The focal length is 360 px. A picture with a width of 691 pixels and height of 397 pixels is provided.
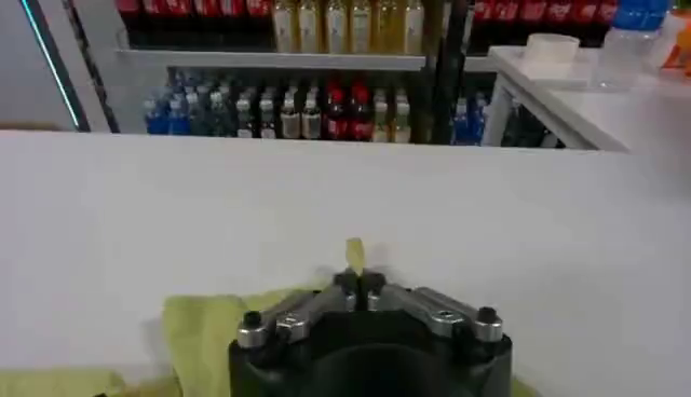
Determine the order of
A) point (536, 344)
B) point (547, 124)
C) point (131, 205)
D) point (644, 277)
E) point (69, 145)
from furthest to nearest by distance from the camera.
point (547, 124), point (69, 145), point (131, 205), point (644, 277), point (536, 344)

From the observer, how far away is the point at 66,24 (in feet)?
5.066

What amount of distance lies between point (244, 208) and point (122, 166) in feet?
0.482

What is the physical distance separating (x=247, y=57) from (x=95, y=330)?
0.965 m

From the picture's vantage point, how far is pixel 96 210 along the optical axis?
0.928 feet

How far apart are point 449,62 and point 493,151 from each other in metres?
0.649

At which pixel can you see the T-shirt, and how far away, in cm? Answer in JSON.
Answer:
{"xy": [201, 323], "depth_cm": 19.5}

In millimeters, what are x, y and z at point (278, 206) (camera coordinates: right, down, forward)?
(-59, 1, 292)

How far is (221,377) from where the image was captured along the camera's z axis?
171 mm

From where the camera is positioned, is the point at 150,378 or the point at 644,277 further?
the point at 644,277

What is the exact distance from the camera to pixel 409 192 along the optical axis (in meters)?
0.315

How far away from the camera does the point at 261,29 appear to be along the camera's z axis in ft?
3.372

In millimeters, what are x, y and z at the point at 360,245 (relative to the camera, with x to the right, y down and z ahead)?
(7, 27, 245)

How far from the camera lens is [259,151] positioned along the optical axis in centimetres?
37.0

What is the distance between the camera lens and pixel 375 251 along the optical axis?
251mm

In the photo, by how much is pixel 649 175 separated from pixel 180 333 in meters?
0.435

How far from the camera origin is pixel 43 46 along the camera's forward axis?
1.589 m

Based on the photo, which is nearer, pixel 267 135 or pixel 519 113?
pixel 519 113

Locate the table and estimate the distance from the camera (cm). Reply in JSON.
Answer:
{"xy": [325, 183], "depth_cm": 32.2}
